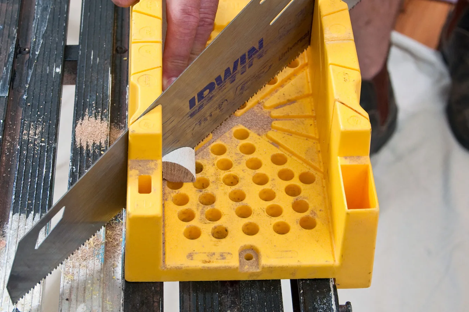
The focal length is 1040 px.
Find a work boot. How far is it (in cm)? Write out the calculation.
Pixel: (380, 107)
Opposite edges: (379, 150), (384, 65)
Span in the image = sqrt((384 - 379)^2 + (150 - 65)^2) = 85 px
Actual span: about 9.8 cm
Depth = focal length * actual span / span in the image = 1040 * 9.8 / 85 = 119.9 cm
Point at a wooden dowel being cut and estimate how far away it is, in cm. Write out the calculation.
Pixel: (179, 165)
Opposite edges: (167, 180), (193, 149)
Span in the image = sqrt((193 - 167)^2 + (180 - 149)^2) = 40 px
Actual span: about 2.8 cm
Depth = focal length * actual span / span in the image = 1040 * 2.8 / 40 = 72.8 cm
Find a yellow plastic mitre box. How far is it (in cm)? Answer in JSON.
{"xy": [258, 164], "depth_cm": 75.4}
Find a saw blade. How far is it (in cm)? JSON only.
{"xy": [200, 94], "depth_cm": 73.1}
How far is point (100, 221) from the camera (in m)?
0.718
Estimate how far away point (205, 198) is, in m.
0.729
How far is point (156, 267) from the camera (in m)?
0.683
